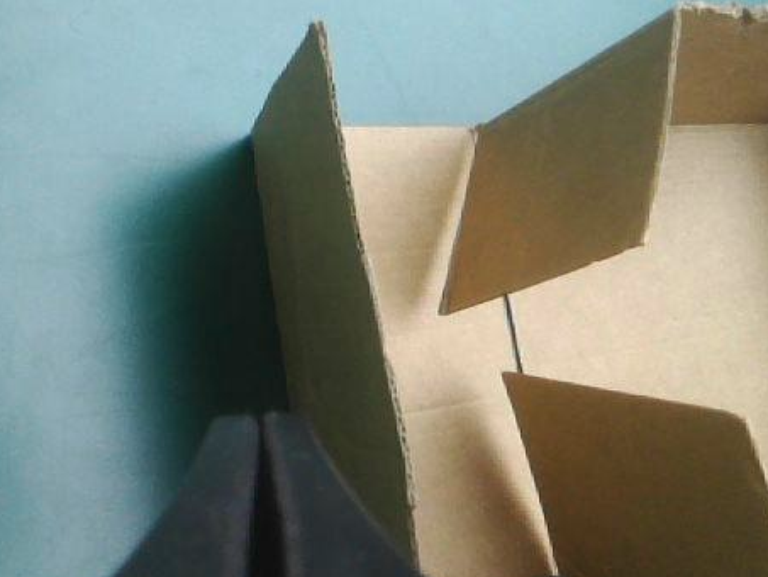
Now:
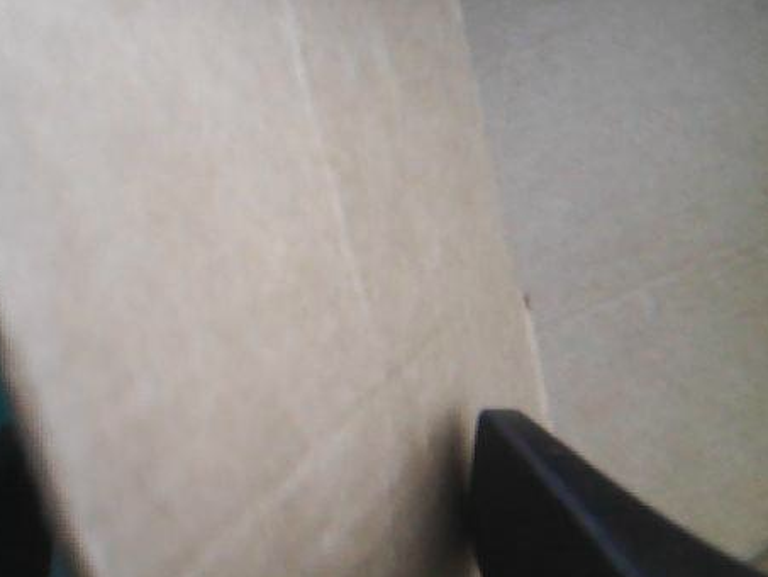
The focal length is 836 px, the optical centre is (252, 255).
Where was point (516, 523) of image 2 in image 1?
on the gripper
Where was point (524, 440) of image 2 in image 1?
on the gripper
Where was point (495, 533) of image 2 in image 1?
on the gripper
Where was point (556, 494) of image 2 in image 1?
on the gripper
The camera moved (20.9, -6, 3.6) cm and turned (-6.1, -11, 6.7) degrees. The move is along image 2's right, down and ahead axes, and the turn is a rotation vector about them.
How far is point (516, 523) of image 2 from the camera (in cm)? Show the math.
Same point in image 1: it moves with the camera, so can't triangulate
Depth ≈ 10.3 cm
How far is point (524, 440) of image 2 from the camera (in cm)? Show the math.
Same point in image 1: it moves with the camera, so can't triangulate
Depth ≈ 10.4 cm
